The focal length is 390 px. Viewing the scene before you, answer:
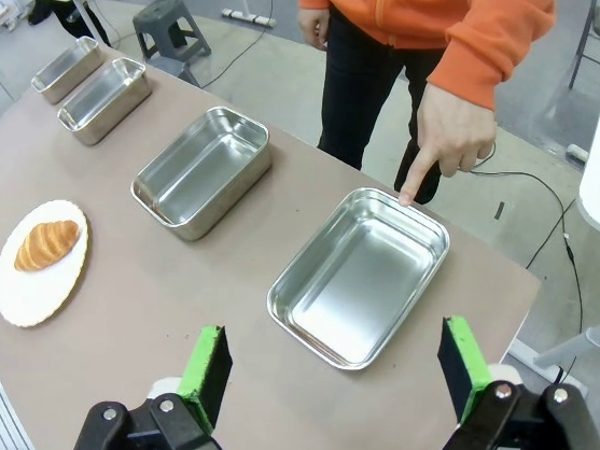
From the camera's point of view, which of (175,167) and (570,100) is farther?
(570,100)

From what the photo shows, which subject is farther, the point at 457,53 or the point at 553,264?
the point at 553,264

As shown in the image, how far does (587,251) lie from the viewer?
126.2cm

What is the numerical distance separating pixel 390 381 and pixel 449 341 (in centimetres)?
28.7

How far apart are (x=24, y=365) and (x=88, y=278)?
0.177m

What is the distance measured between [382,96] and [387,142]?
2.314ft

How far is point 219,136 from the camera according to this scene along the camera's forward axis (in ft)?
1.893

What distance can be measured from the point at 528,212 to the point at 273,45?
1.709m

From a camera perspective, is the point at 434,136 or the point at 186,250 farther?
the point at 186,250

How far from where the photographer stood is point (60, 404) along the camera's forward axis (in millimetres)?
413

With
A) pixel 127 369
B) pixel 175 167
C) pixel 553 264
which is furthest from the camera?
pixel 553 264

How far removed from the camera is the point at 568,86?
1.692 m

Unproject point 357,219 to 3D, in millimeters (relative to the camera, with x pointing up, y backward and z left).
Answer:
(7, -460, -68)

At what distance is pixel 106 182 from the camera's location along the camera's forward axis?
590 millimetres

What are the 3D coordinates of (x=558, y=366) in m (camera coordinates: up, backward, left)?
(-0.482, -1.048, -0.869)

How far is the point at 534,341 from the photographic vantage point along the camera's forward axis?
3.767 ft

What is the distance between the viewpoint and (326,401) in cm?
37.8

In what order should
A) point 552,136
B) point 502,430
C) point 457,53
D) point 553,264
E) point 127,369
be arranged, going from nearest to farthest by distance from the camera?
point 502,430 < point 457,53 < point 127,369 < point 553,264 < point 552,136

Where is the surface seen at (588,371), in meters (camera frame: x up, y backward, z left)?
(-0.513, -1.012, -0.994)

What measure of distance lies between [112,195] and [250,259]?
0.901ft

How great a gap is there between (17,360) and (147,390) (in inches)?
9.86

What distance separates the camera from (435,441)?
33.5 centimetres

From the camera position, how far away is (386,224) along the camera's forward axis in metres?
0.459
